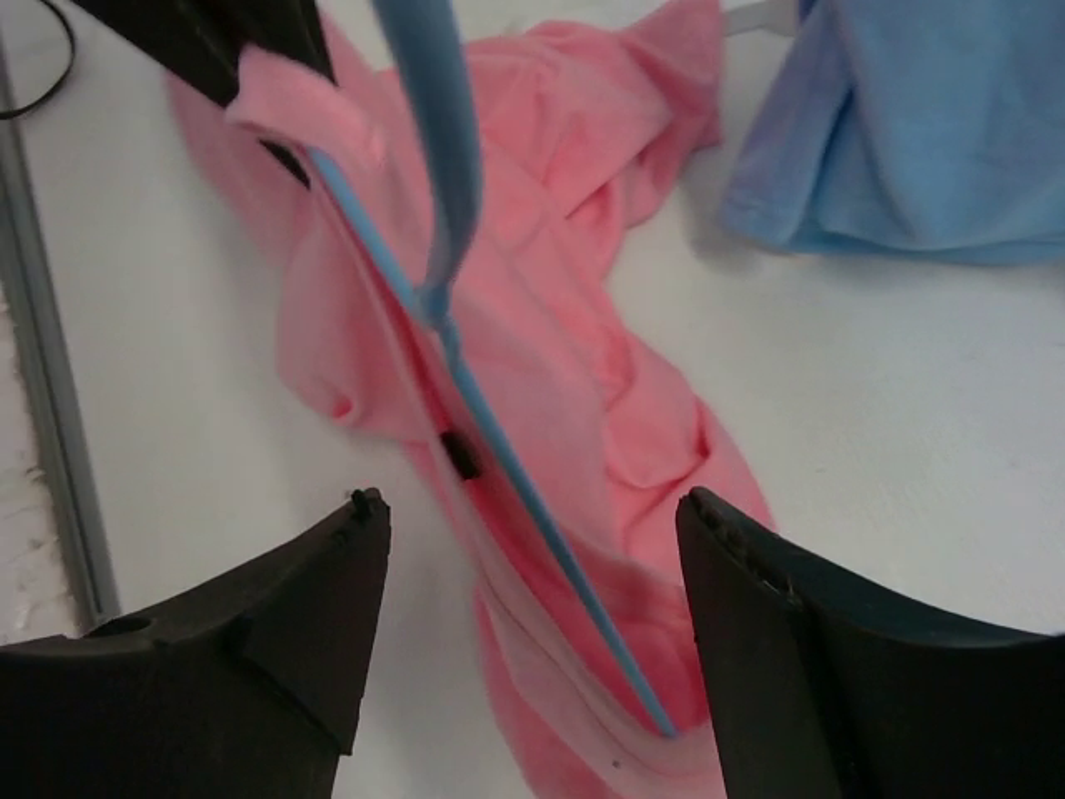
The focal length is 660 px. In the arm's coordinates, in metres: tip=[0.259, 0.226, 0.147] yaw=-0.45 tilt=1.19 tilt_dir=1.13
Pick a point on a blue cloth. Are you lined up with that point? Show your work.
Blue cloth: pixel (907, 133)
Where the gripper would land if it went straight down: (546, 574)
Error right in the image ≈ 0.133 m
Error up in the image ≈ 0.140 m
Image right, in the arm's axes = (cos(yaw), sin(yaw)) = (cos(-0.45), sin(-0.45)) = (0.900, -0.435)
Image up, in the arm's axes = (-sin(yaw), cos(yaw)) = (0.435, 0.900)
Move = error right × image right + error up × image up = 0.133 × (0.900, -0.435) + 0.140 × (0.435, 0.900) = (0.181, 0.068) m
Goal = tip + move = (0.259, 0.226) + (0.181, 0.068) = (0.440, 0.294) m
Distance to move = √(0.181² + 0.068²) = 0.193 m
Lined up (within 0.02 m)? 0.193 ≥ 0.02, so no
